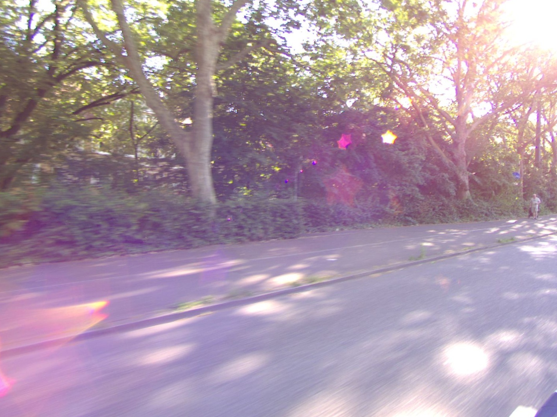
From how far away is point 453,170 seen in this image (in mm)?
22575

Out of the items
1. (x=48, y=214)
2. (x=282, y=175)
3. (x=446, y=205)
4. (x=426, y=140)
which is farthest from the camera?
(x=446, y=205)

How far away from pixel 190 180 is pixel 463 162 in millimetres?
18516

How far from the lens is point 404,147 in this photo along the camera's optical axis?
68.5ft

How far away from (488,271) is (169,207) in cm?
731

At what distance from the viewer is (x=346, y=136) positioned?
59.5 ft

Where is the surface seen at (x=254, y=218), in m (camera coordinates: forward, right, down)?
(12.40, -0.77, 0.29)

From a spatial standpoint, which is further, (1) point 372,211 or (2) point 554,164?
(2) point 554,164

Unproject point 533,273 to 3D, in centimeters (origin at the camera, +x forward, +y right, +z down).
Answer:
(819, 506, 124)

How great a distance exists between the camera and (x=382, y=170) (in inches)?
761

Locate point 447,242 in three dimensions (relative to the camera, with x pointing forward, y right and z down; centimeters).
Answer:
(1253, 519, 101)

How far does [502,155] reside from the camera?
28.1 m

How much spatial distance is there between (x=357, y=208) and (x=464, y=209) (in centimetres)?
875

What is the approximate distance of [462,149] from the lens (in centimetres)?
2226

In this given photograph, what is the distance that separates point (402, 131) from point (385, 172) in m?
2.85

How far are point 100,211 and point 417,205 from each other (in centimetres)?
1698

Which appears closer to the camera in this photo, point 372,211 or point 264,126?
point 264,126

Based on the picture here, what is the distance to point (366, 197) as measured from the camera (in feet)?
65.9

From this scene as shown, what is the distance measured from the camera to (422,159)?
21.5 m

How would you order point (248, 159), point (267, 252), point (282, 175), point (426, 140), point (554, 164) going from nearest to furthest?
1. point (267, 252)
2. point (248, 159)
3. point (282, 175)
4. point (426, 140)
5. point (554, 164)

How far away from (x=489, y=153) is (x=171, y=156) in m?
18.8

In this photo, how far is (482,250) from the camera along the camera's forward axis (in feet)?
39.0

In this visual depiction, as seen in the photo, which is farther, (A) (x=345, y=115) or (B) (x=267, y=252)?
(A) (x=345, y=115)
